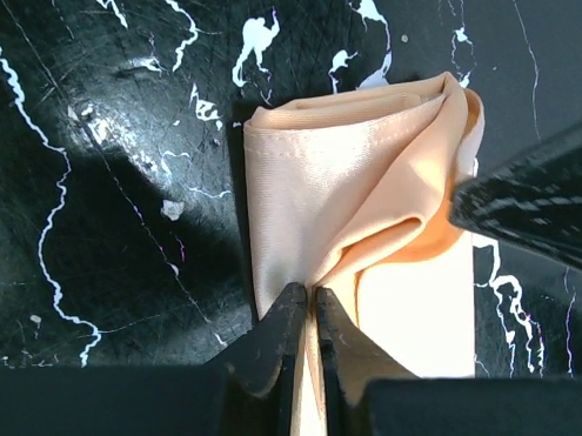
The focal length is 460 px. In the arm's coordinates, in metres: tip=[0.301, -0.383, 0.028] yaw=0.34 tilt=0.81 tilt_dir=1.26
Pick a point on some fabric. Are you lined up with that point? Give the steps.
Fabric: at (353, 170)
Where the gripper would land if it went straight down: (313, 296)
Gap right in the picture ≈ 0.004 m
Gap up in the picture ≈ 0.041 m
Picture right, in the arm's axes = (cos(yaw), sin(yaw)) = (cos(0.34), sin(0.34)) = (0.943, 0.333)
Picture up, in the arm's axes = (-sin(yaw), cos(yaw)) = (-0.333, 0.943)
Move = gap right × picture right + gap up × picture up = 0.004 × (0.943, 0.333) + 0.041 × (-0.333, 0.943) = (-0.010, 0.040) m
Target = tip + move = (0.301, -0.383) + (-0.010, 0.040) = (0.291, -0.343) m
Length of the move = √((-0.010)² + 0.040²) = 0.041 m
Lined up (within 0.02 m)? 0.041 ≥ 0.02, so no
